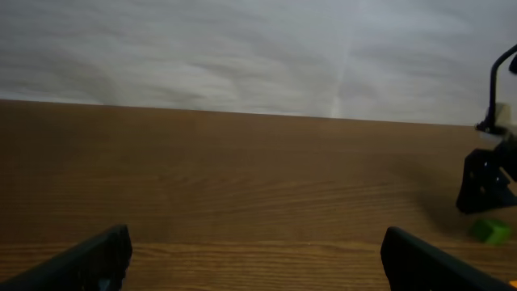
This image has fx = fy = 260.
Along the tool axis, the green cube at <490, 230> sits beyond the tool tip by 19.9 centimetres.
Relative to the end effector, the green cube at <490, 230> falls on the right.
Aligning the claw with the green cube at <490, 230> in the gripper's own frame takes 29.4 centimetres right and 17.2 centimetres down.
